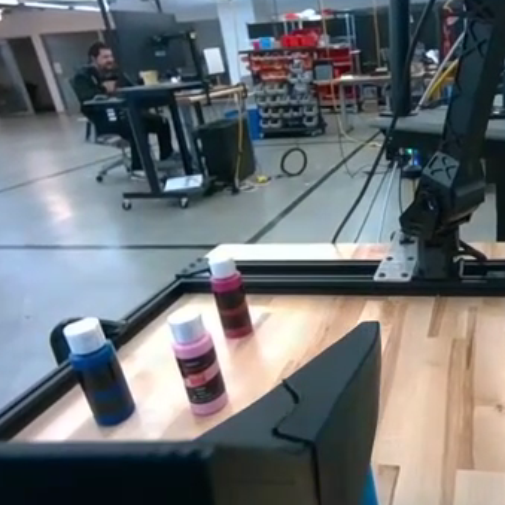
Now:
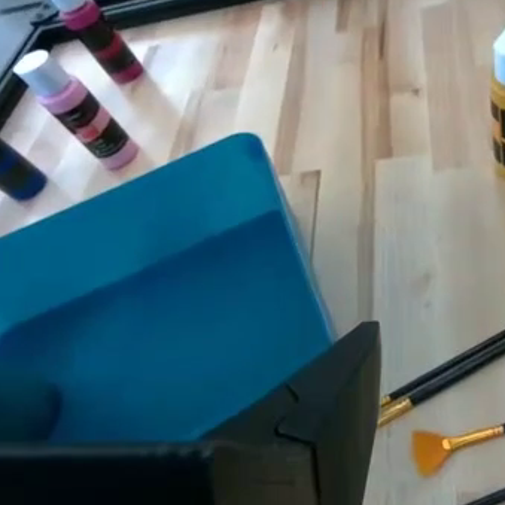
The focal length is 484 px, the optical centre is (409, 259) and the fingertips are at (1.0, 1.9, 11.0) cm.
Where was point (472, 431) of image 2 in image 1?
out of view
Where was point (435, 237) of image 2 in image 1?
out of view
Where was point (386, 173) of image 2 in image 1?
[466, 485]
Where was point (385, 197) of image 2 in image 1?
out of view
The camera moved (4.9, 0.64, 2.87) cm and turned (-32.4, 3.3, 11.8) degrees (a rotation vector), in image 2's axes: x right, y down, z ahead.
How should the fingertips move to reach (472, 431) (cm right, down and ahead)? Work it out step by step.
Same point in image 1: out of view, so can't triangulate
Estimated depth ≈ 25.2 cm
Right of the camera = (x - centre x) * depth / focal length = (472 - 409) * 25.2 / 484 = 3.3 cm
Down from the camera = (y - centre y) * depth / focal length = (431 - 259) * 25.2 / 484 = 9.0 cm
Offset = (right, down, depth) - fingertips = (3.3, 9.0, 25.2) - (1.0, 1.9, 11.0) = (2.3, 7.1, 14.2) cm
Between the fingers? no
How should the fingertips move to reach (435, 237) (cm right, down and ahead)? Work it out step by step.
Same point in image 1: out of view, so can't triangulate
Estimated depth ≈ 32.3 cm
Right of the camera = (x - centre x) * depth / focal length = (435 - 409) * 32.3 / 484 = 1.7 cm
Down from the camera = (y - centre y) * depth / focal length = (237 - 259) * 32.3 / 484 = -1.5 cm
Offset = (right, down, depth) - fingertips = (1.7, -1.5, 32.3) - (1.0, 1.9, 11.0) = (0.7, -3.4, 21.3) cm
Between the fingers? no
